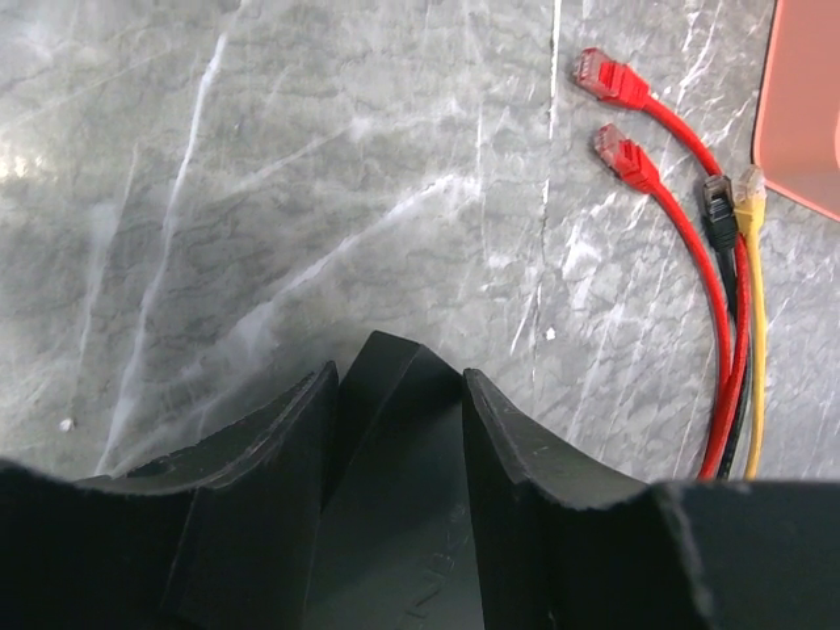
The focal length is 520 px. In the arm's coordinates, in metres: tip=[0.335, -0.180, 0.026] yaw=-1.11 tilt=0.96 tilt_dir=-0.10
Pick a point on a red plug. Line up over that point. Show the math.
Red plug: at (610, 79)
Going straight down, the gripper lands at: (397, 379)
Error right in the image ≈ 0.103 m
Error up in the image ≈ 0.106 m
Image right, in the arm's axes = (cos(yaw), sin(yaw)) = (cos(-1.11), sin(-1.11)) = (0.445, -0.896)
Image up, in the arm's axes = (-sin(yaw), cos(yaw)) = (0.896, 0.445)
Move = error right × image right + error up × image up = 0.103 × (0.445, -0.896) + 0.106 × (0.896, 0.445) = (0.141, -0.045) m
Goal = tip + move = (0.335, -0.180) + (0.141, -0.045) = (0.476, -0.225) m
Length of the move = √(0.141² + (-0.045)²) = 0.148 m
Lined up before moving (within 0.02 m)? 0.148 ≥ 0.02, so no
